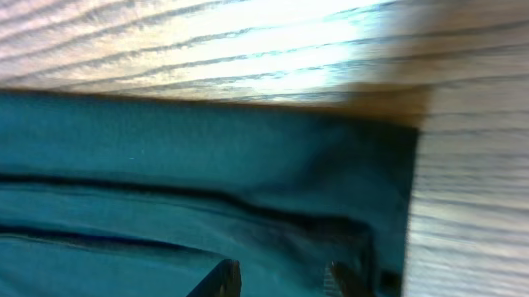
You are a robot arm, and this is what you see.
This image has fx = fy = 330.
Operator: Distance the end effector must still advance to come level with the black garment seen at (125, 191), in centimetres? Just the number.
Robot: 9.8
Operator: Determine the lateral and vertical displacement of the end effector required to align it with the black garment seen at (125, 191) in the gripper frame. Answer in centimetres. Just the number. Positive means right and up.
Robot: (-9.5, -2.8)
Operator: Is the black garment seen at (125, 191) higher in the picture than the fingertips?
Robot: yes
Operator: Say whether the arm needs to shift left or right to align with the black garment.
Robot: left
